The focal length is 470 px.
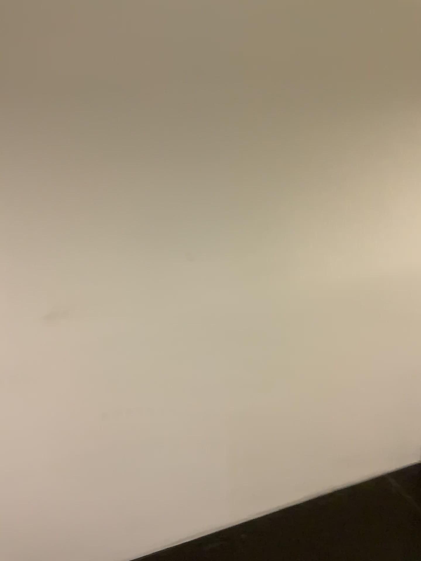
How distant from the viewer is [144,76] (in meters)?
1.14

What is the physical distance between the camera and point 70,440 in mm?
1404

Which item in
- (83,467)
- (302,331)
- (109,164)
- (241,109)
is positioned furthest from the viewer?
(302,331)

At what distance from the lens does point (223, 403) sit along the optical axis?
5.09 feet

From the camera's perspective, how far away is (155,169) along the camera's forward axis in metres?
1.22

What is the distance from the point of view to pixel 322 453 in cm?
180

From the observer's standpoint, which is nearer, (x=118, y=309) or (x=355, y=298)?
(x=118, y=309)

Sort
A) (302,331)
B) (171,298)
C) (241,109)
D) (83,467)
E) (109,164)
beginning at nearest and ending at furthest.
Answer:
1. (109,164)
2. (241,109)
3. (171,298)
4. (83,467)
5. (302,331)

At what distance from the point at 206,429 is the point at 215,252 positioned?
61 cm

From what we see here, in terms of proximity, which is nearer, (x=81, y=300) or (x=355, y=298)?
(x=81, y=300)

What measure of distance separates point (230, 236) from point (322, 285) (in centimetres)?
38

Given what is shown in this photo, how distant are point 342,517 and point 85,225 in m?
1.41

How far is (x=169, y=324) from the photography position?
139 centimetres

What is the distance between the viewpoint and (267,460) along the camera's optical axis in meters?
1.69

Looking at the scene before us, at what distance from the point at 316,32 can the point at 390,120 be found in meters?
0.34

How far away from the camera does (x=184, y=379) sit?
4.82ft

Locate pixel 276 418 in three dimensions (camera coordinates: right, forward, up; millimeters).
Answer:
(233, 1659, -488)

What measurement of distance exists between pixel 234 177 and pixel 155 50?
38 centimetres

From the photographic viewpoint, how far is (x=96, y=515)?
153cm

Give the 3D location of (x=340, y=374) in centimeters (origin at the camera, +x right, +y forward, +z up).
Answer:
(47, 170, -34)

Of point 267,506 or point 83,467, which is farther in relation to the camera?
point 267,506

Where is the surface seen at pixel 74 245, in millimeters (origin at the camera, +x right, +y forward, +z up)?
(-352, 1215, 90)

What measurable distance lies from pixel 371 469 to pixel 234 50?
63.6 inches
